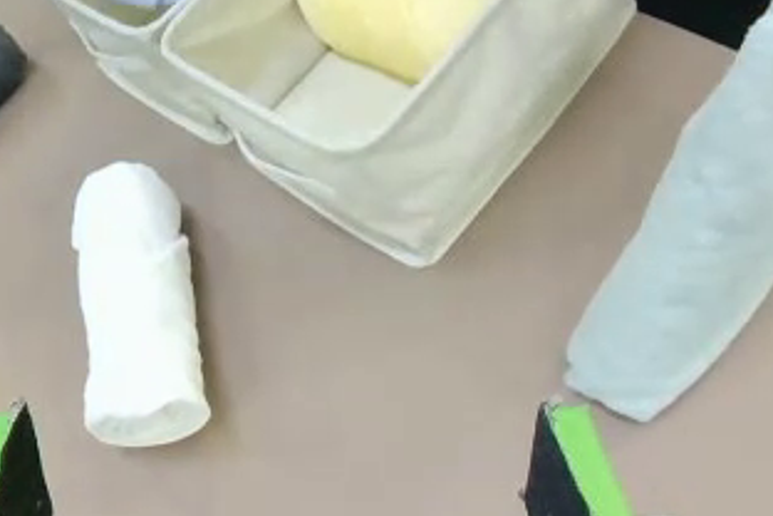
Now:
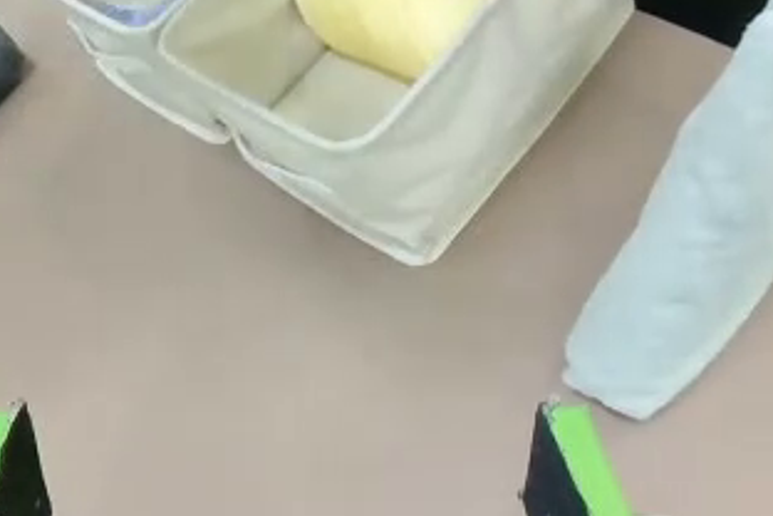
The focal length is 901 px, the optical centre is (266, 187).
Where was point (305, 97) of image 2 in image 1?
[307, 99]
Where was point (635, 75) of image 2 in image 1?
[637, 78]
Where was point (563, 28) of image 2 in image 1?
[565, 30]
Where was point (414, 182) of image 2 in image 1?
[417, 184]
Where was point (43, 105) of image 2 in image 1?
[45, 105]
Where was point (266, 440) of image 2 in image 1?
[267, 441]
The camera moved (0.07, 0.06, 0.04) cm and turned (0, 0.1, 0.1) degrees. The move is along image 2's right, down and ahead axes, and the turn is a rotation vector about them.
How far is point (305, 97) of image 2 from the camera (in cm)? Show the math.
Match in image 1: (307, 99)
Lens distortion: small
Corrected for the turn = (307, 99) rotated by (0, -0.1, -0.1) degrees = (305, 99)
Disparity in y = 99 - 97 = 2 px, too small to triangulate
Depth: about 74.1 cm
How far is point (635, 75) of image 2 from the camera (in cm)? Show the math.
Match in image 1: (637, 78)
Lens distortion: too large to triangulate
Depth: about 62.0 cm
